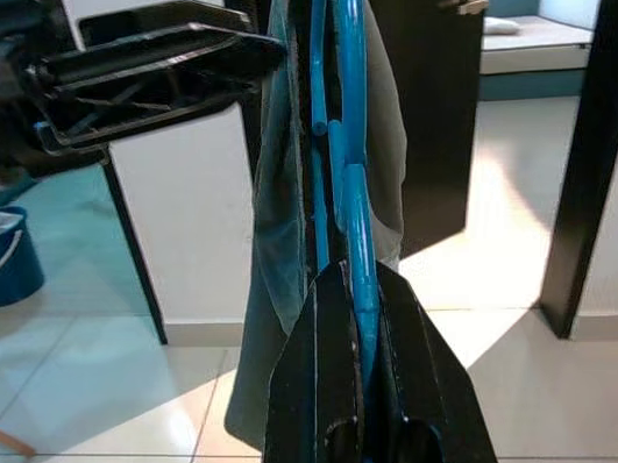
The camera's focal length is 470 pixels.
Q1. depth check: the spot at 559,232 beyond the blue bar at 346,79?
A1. Yes.

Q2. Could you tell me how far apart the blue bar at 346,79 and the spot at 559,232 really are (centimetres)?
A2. Roughly 121.7 centimetres.

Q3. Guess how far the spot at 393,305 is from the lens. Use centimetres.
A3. It's roughly 8.1 centimetres from the lens.

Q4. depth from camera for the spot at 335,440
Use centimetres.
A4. About 6.3 centimetres.

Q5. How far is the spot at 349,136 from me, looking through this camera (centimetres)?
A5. 9.6 centimetres or so.

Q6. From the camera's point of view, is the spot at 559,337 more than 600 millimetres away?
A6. Yes.

